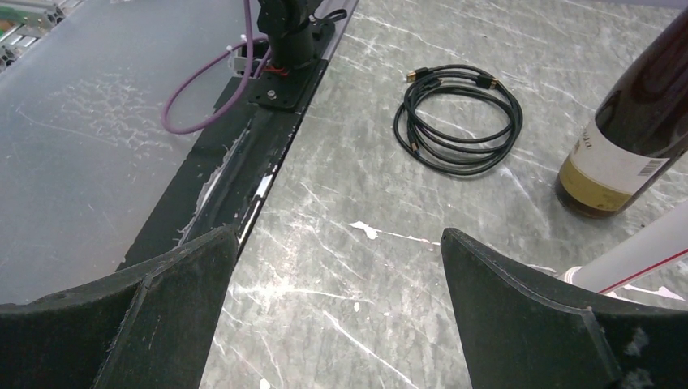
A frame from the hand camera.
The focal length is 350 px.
gripper to the dark wine bottle: go left or go right?
=> Right
tcp to the dark wine bottle along the approach axis, how far
Use millimetres.
=> 137 mm
